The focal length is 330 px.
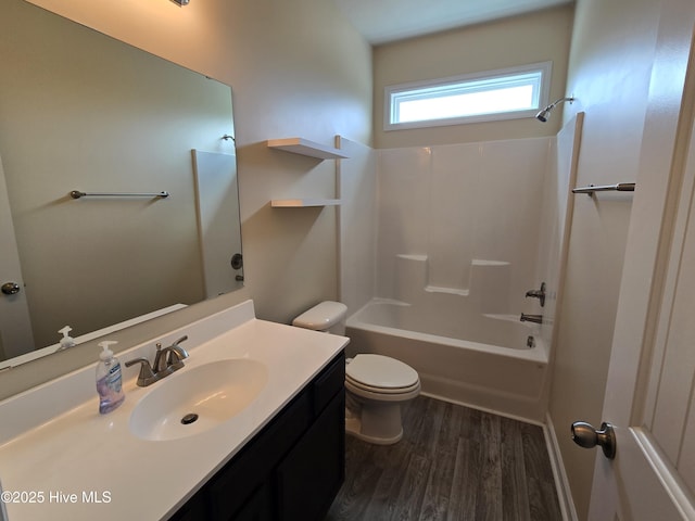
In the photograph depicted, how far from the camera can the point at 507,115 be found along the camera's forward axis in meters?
2.66

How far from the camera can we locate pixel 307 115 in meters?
1.97

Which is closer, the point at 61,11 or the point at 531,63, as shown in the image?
the point at 61,11

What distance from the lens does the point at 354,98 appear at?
2.60m

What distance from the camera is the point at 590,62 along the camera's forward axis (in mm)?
1698

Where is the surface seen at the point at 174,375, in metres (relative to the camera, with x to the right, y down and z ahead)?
(-0.59, 0.39, 1.13)

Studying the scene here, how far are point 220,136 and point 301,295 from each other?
1.02 m

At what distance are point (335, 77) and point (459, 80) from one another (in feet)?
3.75

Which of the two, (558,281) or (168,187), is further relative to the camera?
(558,281)

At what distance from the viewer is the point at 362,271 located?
9.61 feet

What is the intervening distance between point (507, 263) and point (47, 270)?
9.49 ft

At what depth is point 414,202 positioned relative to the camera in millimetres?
3051

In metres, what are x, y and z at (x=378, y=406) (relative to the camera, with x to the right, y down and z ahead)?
(0.18, 0.85, 1.92)

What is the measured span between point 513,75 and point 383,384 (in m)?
2.54

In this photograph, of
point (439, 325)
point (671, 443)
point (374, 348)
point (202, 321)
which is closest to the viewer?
point (671, 443)

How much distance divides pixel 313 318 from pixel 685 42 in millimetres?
1731

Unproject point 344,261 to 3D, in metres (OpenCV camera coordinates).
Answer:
(-0.02, 0.00, 2.55)

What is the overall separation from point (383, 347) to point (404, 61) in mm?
2438

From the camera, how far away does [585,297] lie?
4.76 feet

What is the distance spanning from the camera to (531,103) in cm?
260

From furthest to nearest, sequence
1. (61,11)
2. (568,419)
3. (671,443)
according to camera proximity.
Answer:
(568,419)
(61,11)
(671,443)

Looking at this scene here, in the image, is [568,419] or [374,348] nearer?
[568,419]

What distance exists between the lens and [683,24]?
1.63 feet
